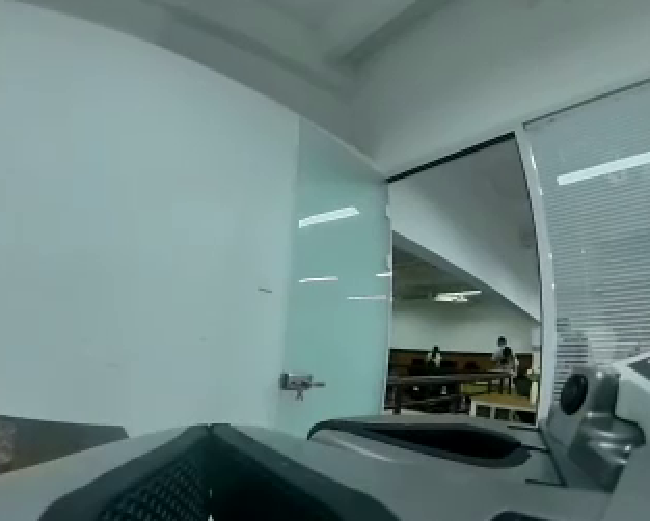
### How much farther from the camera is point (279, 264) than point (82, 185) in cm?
72 cm

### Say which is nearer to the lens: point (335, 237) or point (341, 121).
point (335, 237)

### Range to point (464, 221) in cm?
454 cm

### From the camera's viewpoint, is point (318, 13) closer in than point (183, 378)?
no

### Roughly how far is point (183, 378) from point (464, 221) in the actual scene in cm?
433 cm

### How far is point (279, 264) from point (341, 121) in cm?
177 cm

